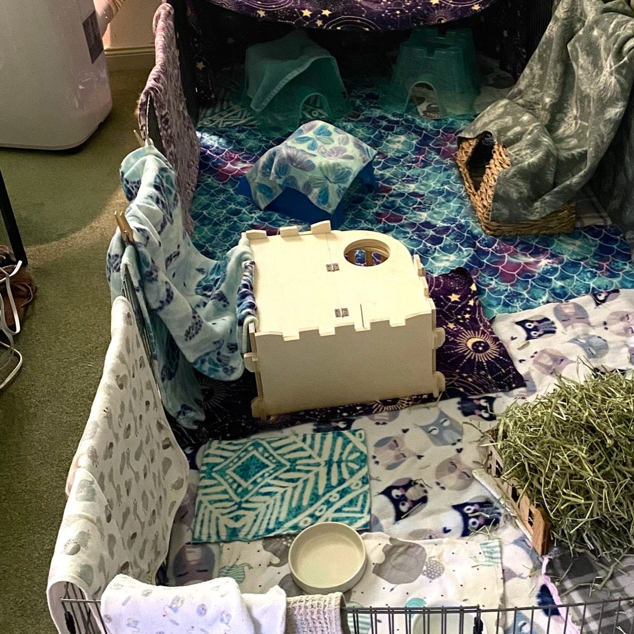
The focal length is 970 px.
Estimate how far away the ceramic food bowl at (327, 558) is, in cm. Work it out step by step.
Endpoints: (288, 559), (367, 559)
Physical span ≈ 15.0 cm
Apparent span = 367 − 288 = 79 px
Depth = focal length × physical span / apparent span = 970 × 15.0 / 79 = 184.2 cm
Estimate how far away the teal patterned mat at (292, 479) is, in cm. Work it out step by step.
Endpoints: (196, 497), (369, 478)
Physical span ≈ 36.4 cm
Apparent span = √((369 − 196)² + (497 − 478)²) = 174 px
Depth = focal length × physical span / apparent span = 970 × 36.4 / 174 = 202.9 cm
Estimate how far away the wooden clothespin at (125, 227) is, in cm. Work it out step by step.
Endpoints: (117, 211), (131, 244)
Physical span ≈ 7.0 cm
Apparent span = √((131 − 117)² + (244 − 211)²) = 36 px
Depth = focal length × physical span / apparent span = 970 × 7.0 / 36 = 188.6 cm
